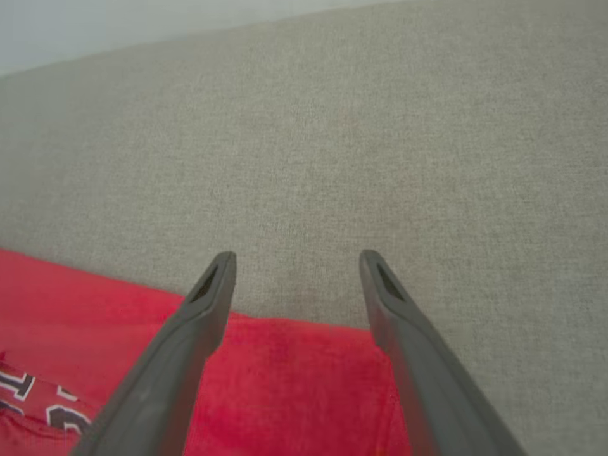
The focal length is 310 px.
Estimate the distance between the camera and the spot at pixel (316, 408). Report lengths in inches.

6.0 inches.

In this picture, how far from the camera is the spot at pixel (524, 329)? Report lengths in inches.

6.0 inches.

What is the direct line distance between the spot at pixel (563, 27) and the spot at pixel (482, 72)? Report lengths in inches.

3.5 inches.

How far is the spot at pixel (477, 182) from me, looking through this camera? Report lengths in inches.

7.4 inches.

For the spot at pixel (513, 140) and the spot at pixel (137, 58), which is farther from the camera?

The spot at pixel (137, 58).

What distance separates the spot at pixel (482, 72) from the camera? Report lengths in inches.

8.9 inches.

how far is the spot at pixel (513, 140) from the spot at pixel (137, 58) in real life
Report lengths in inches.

14.9 inches.

